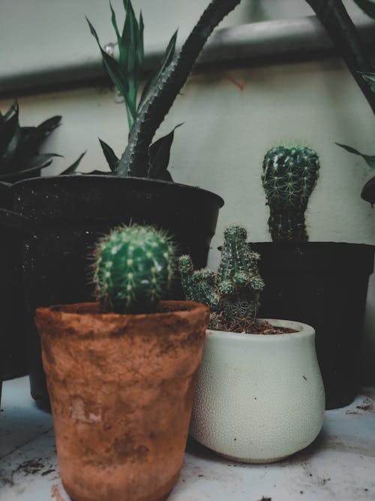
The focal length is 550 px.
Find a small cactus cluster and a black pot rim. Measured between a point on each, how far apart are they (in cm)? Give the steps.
Small cactus cluster: at (226, 282), depth ≈ 34.4 cm
Black pot rim: at (112, 180), depth ≈ 35.2 cm
Difference in the image plane ≈ 9.8 cm
Depth difference = 35.2 - 34.4 = 0.8 cm
Distance = √(difference in the image plane² + depth difference²) = √(9.8² + 0.8²) = 9.8 cm
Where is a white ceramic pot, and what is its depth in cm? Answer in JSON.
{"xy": [258, 394], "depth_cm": 31.3}
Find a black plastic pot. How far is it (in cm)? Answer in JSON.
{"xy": [91, 220], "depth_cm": 35.8}
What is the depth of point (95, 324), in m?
0.264
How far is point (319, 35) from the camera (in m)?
0.484
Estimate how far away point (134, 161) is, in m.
0.418
